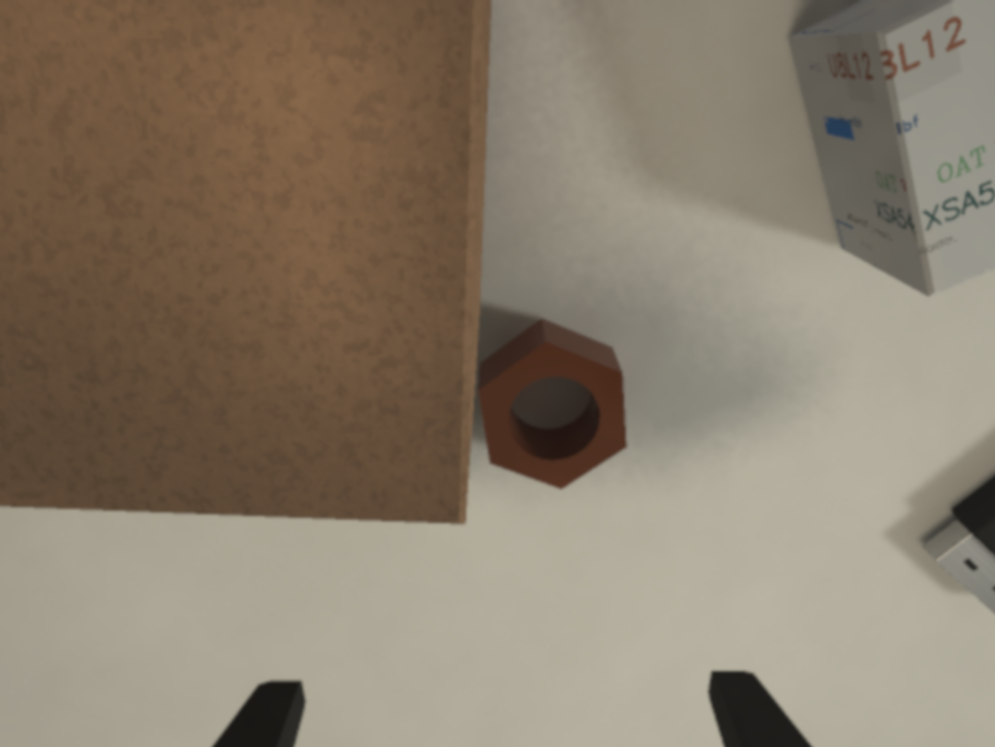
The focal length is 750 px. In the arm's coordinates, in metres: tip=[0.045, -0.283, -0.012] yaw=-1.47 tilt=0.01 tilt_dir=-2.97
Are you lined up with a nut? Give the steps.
Nut: pixel (563, 442)
Going straight down, the gripper lands at: (503, 468)
Offset right in the image ≈ 0.014 m
Offset up in the image ≈ 0.012 m
Image right, in the arm's axes = (cos(yaw), sin(yaw)) = (cos(-1.47), sin(-1.47)) = (0.101, -0.995)
Image up, in the arm's axes = (-sin(yaw), cos(yaw)) = (0.995, 0.101)
Move = offset right × image right + offset up × image up = 0.014 × (0.101, -0.995) + 0.012 × (0.995, 0.101) = (0.013, -0.013) m
Target = tip + move = (0.045, -0.283) + (0.013, -0.013) = (0.058, -0.296) m
Distance to move = √(0.013² + (-0.013)²) = 0.018 m
Lined up (within 0.02 m)? 0.018 < 0.02, so yes
